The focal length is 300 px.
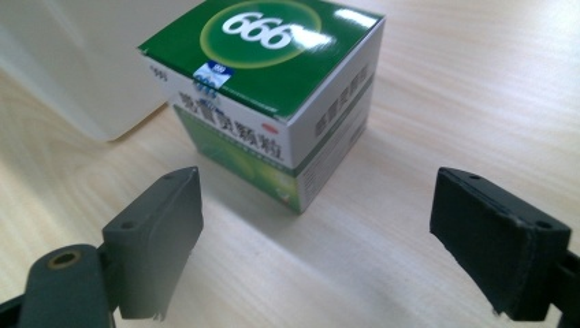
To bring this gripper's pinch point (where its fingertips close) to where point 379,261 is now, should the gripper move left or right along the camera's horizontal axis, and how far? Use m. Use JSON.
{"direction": "right", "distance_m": 0.035}

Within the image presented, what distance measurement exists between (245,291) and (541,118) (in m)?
0.20

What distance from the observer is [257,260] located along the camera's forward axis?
0.495 feet

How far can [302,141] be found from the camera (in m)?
0.12

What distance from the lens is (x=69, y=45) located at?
0.492ft

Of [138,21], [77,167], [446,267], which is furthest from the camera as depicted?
[77,167]

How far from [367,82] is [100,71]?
14.9cm

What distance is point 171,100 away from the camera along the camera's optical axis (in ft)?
0.51

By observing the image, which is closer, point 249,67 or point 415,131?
point 249,67

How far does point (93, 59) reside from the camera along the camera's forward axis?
6.40 inches

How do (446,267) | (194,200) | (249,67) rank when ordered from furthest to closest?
1. (446,267)
2. (249,67)
3. (194,200)

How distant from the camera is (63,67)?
153 millimetres

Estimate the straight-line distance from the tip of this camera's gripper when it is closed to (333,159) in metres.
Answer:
0.05

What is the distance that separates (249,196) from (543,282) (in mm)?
133

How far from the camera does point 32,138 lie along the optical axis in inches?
8.50

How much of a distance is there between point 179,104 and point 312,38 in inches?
2.91

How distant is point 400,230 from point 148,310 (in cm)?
12.4

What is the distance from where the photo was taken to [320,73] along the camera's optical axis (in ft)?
0.37

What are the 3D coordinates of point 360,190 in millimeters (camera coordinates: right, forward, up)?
(40, 168, -15)

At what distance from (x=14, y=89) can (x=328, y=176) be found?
279 millimetres

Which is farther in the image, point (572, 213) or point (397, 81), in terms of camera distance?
point (397, 81)

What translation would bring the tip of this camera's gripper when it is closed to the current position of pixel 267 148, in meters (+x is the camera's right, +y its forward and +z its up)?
(-0.018, 0.013, 0.013)

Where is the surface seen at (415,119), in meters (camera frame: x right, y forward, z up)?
(0.082, 0.193, 0.029)

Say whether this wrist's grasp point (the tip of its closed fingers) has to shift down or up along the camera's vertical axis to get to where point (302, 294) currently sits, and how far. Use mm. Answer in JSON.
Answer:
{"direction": "down", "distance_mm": 55}

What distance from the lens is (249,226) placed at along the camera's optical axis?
0.16 m

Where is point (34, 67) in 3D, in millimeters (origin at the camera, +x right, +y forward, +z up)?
(-126, 146, 47)

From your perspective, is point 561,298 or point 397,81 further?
point 397,81
